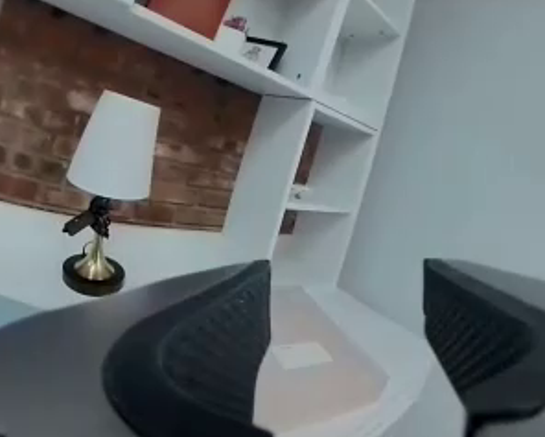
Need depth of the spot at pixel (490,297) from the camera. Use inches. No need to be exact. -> 2 in
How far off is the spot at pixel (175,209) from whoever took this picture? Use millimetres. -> 854 mm
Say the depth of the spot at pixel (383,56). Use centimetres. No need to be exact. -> 72 cm
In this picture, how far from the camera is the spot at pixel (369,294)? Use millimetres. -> 1190 mm
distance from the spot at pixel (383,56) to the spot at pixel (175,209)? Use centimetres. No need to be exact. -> 80 cm
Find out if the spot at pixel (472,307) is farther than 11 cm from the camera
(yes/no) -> no
